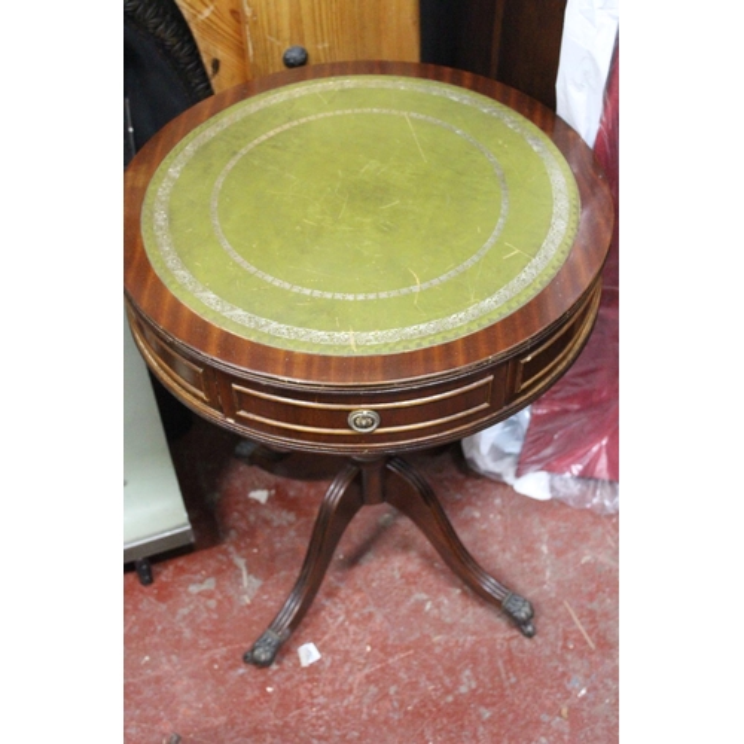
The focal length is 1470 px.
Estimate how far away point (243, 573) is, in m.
1.994
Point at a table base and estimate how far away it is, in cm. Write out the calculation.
Pixel: (340, 517)
Endpoints: (304, 561), (453, 528)
Size in pixels = √((453 − 304)² + (561 − 528)²) = 153 px
Physical size ≈ 19.3 cm
Depth = focal length × physical size / size in pixels = 1470 × 19.3 / 153 = 185.4 cm
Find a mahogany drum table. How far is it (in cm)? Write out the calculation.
Pixel: (365, 277)
Endpoints: (271, 661), (401, 63)
Size in pixels = √((401 − 271)² + (661 − 63)²) = 612 px
Physical size ≈ 64.0 cm
Depth = focal length × physical size / size in pixels = 1470 × 64.0 / 612 = 153.7 cm
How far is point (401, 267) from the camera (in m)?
1.510
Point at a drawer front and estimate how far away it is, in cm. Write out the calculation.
Pixel: (365, 412)
Endpoints: (234, 415), (496, 403)
Size in pixels = √((496 − 234)² + (415 − 403)²) = 262 px
Physical size ≈ 26.3 cm
Depth = focal length × physical size / size in pixels = 1470 × 26.3 / 262 = 147.6 cm
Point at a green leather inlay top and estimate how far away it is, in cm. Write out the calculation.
Pixel: (359, 216)
Endpoints: (145, 225), (576, 204)
Size in pixels = √((576 − 145)² + (225 − 204)²) = 432 px
Physical size ≈ 46.0 cm
Depth = focal length × physical size / size in pixels = 1470 × 46.0 / 432 = 156.5 cm
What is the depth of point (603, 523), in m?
2.048
